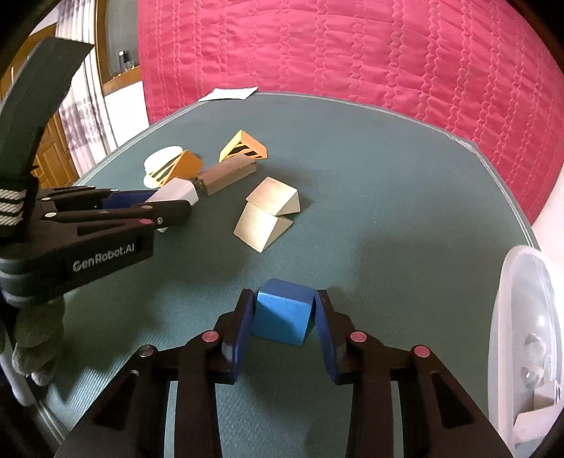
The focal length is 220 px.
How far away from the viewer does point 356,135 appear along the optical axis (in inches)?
11.80

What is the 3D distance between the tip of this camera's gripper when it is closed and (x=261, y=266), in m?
0.029

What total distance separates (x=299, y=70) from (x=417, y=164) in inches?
17.45

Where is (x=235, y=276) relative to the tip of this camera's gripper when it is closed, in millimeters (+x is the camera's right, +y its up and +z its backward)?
(-32, 11, -12)

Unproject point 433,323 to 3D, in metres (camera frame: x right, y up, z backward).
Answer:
(0.103, -0.058, -0.113)

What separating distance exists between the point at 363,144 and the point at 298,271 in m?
0.233

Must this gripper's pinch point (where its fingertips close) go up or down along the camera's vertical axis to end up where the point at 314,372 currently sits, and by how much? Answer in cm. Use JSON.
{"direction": "down", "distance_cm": 3.6}

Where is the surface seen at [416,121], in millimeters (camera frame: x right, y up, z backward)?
(334, 291, -407)

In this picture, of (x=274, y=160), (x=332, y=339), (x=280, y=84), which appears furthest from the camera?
(x=280, y=84)

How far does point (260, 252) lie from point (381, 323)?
0.095 metres

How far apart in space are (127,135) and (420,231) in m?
1.941

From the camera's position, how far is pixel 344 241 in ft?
0.529

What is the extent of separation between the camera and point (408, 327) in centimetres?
11.4

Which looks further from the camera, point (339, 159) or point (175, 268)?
point (339, 159)

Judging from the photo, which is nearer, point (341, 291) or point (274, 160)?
point (341, 291)

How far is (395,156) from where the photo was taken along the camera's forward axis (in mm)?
260

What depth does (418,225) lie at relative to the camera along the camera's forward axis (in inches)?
6.84

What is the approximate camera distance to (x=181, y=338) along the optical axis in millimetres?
111

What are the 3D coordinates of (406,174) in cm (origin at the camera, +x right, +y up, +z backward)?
(15.5, 7.9, -23.0)

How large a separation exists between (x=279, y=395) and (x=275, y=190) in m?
0.137

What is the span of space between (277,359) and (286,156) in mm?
217

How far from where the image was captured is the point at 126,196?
0.434ft

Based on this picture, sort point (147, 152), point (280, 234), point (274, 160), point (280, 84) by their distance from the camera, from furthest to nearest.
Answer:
1. point (280, 84)
2. point (147, 152)
3. point (274, 160)
4. point (280, 234)

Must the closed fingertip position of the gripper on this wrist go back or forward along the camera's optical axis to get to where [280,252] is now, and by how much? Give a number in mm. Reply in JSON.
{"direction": "forward", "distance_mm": 25}

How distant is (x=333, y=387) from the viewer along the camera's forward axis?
9.4 cm

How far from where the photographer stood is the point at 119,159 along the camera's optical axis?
0.280m

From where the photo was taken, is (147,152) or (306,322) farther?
(147,152)
